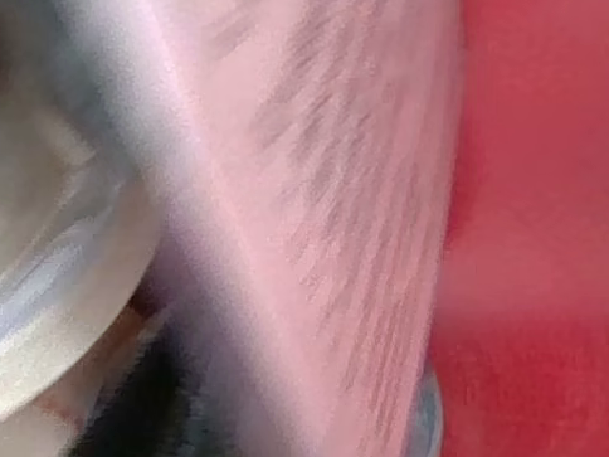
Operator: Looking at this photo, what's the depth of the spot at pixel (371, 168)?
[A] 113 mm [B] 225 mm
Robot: A
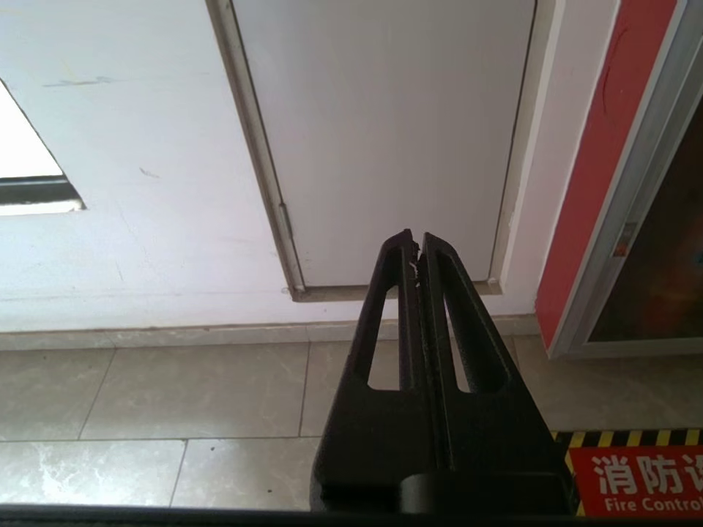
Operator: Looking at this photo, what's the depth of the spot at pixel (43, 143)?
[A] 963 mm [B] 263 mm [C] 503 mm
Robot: A
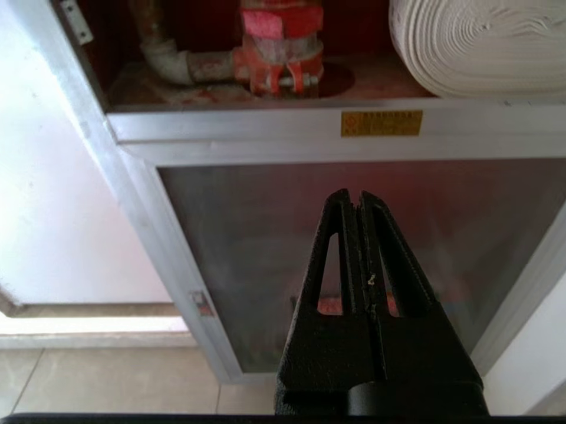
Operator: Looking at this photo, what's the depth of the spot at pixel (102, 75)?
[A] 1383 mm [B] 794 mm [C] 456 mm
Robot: C
